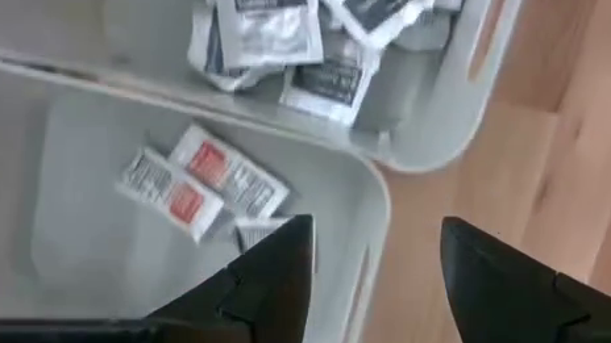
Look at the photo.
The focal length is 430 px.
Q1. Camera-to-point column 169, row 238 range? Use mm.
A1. 245

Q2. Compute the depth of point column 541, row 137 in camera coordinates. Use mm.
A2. 217

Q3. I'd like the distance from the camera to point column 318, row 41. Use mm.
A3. 205

